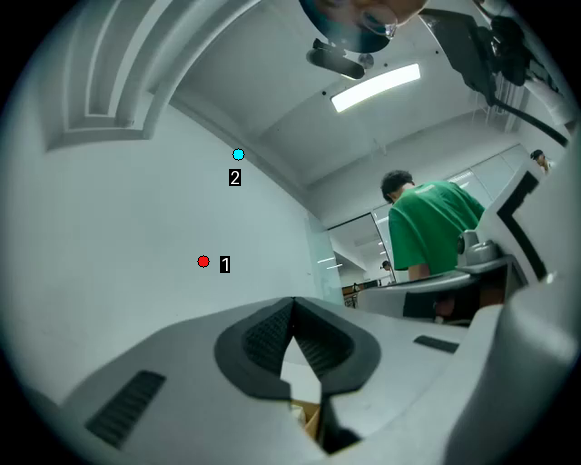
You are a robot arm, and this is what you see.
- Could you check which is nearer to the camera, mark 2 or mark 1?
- Mark 1 sits closer.
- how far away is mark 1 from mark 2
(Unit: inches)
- Roughly 39.0 inches.
